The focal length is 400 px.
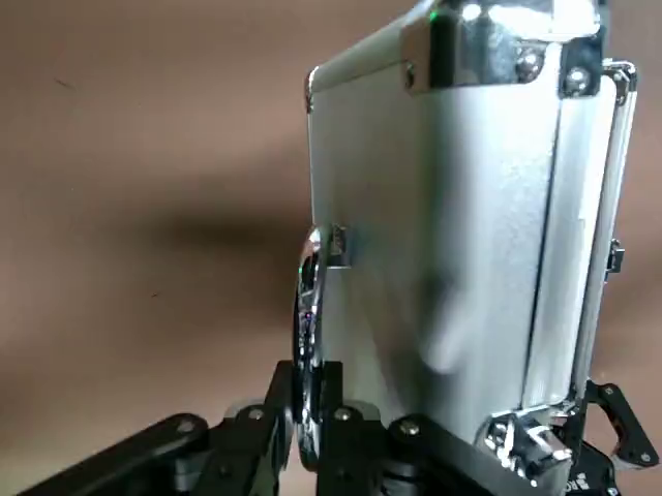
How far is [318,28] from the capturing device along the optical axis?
333mm

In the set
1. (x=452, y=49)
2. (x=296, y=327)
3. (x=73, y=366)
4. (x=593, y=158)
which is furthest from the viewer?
(x=73, y=366)

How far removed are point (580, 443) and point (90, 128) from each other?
1.519ft

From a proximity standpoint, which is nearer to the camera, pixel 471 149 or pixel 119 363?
pixel 471 149

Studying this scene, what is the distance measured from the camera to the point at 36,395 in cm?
43.1

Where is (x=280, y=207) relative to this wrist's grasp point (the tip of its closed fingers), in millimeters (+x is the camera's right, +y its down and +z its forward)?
(-40, -94, 219)

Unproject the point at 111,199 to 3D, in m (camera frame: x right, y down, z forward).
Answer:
(-0.207, -0.050, 0.372)

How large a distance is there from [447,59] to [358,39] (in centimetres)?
27.8

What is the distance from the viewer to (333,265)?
6.50 inches

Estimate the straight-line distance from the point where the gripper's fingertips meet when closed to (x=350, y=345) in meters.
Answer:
0.023

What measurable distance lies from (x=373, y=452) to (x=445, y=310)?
4.2cm

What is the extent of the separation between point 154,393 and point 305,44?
0.381 metres

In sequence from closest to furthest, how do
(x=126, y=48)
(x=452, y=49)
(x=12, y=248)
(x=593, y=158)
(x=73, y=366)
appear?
1. (x=452, y=49)
2. (x=593, y=158)
3. (x=126, y=48)
4. (x=12, y=248)
5. (x=73, y=366)

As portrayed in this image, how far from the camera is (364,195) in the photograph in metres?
0.144

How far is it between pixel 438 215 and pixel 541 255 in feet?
0.115

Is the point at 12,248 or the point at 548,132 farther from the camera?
the point at 12,248

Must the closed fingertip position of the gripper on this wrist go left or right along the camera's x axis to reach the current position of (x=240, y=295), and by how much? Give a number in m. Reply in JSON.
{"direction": "left", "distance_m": 0.084}

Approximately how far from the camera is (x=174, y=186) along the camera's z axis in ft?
1.211

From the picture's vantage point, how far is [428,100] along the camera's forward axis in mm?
100

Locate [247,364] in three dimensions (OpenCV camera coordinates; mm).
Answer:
(-90, 117, 423)

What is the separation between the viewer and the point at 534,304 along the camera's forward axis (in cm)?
11.9

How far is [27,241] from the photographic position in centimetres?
38.2

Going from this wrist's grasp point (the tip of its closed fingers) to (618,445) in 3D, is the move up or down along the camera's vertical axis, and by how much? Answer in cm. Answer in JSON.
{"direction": "down", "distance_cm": 9.2}

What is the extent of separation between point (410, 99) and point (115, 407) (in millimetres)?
469

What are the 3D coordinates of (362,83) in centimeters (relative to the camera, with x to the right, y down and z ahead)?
(1.0, -5.8, 13.5)

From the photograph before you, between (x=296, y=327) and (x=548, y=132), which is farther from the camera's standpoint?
(x=296, y=327)

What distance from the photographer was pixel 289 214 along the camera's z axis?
377 millimetres
